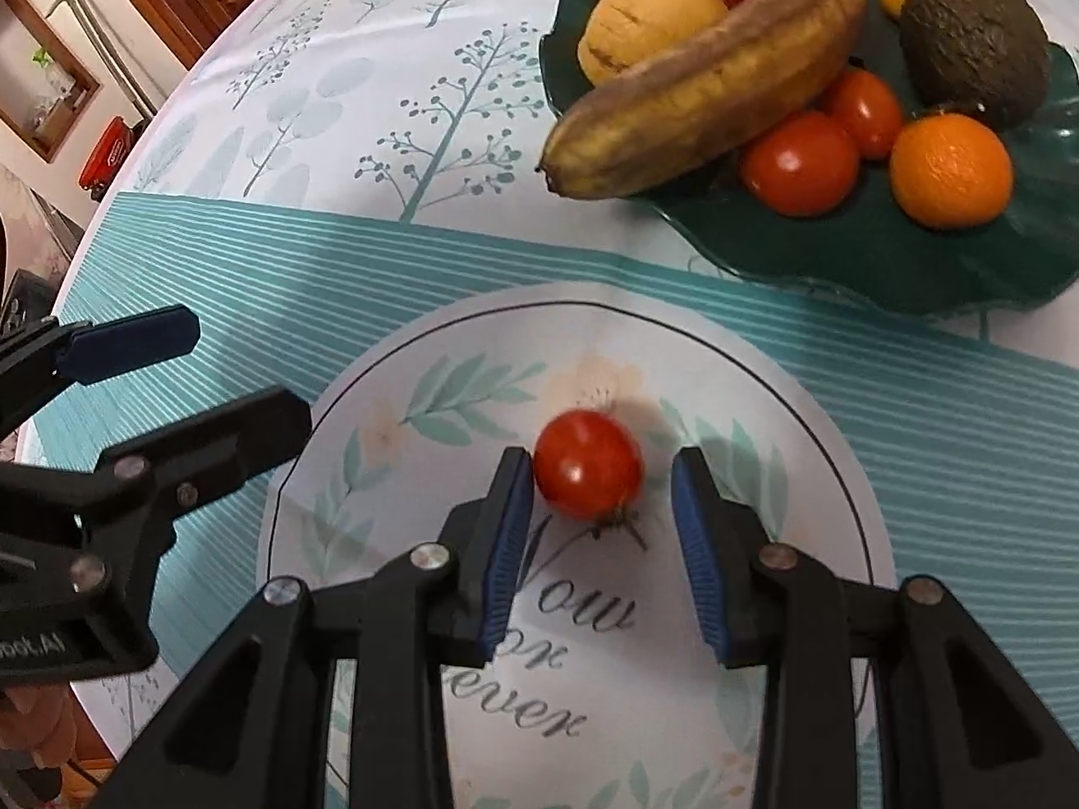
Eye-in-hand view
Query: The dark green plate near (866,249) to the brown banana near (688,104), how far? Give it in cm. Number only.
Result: 6.7
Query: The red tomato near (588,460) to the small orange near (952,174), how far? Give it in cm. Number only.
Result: 12.3
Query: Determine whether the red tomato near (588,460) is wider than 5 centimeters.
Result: no
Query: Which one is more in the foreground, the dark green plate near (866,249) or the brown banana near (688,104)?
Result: brown banana
